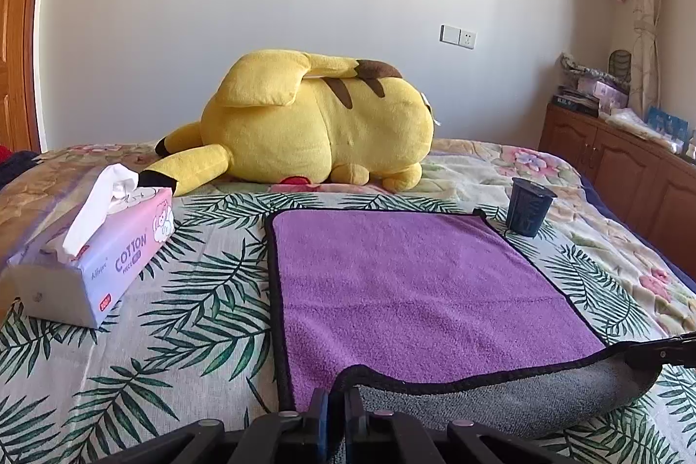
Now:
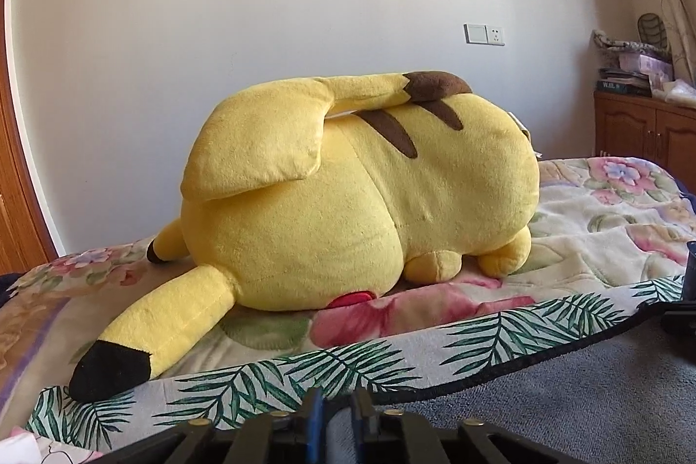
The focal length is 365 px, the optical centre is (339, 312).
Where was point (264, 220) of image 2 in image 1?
[256, 124]
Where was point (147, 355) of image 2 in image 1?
[175, 182]
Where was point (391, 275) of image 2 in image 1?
[322, 172]
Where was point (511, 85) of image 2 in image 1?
[471, 83]
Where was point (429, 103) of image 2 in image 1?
[368, 79]
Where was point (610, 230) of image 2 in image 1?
[491, 185]
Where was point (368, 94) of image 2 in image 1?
[331, 68]
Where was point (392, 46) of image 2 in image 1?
[374, 31]
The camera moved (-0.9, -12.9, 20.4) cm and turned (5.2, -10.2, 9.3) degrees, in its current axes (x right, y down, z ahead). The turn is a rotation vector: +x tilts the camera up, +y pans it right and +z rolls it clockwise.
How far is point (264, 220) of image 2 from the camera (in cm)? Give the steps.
In image 1: (256, 124)
Lens distortion: too large to triangulate
Depth by eye ≈ 27.6 cm
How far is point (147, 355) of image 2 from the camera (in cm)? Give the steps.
In image 1: (175, 182)
Lens distortion: too large to triangulate
Depth by eye ≈ 24.1 cm
